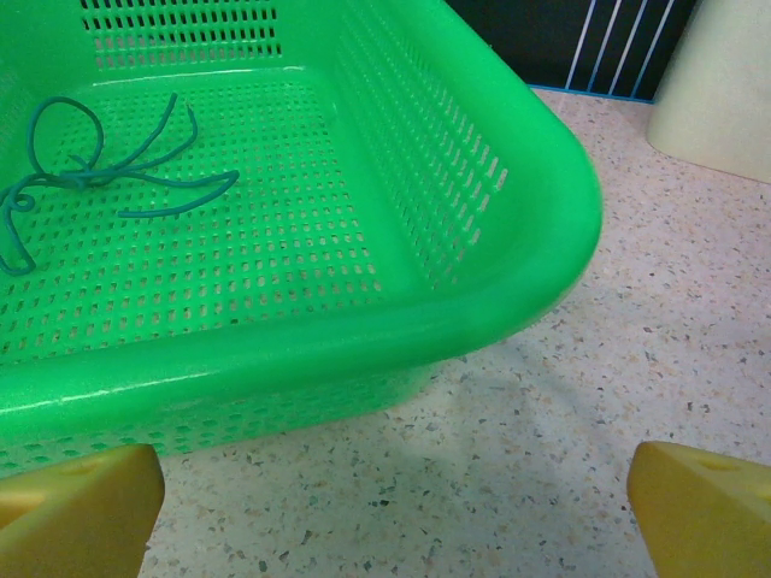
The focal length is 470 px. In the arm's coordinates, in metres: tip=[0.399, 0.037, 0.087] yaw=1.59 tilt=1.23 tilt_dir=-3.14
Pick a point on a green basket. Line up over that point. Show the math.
Green basket: at (530, 241)
Going straight down, the gripper lands at: (381, 570)
Error right in the image ≈ 0.033 m
Error up in the image ≈ 0.050 m
Image right, in the arm's axes = (cos(yaw), sin(yaw)) = (cos(1.59), sin(1.59)) = (-0.019, 1.000)
Image up, in the arm's axes = (-sin(yaw), cos(yaw)) = (-1.000, -0.019)
Move = error right · image right + error up · image up = 0.033 · (-0.019, 1.000) + 0.050 · (-1.000, -0.019) = (-0.051, 0.032) m
Target = tip + move = (0.399, 0.037) + (-0.051, 0.032) = (0.348, 0.069) m
Length of the move = √((-0.051)² + 0.032²) = 0.060 m
Lined up before the move (within 0.02 m)? 0.060 ≥ 0.02, so no
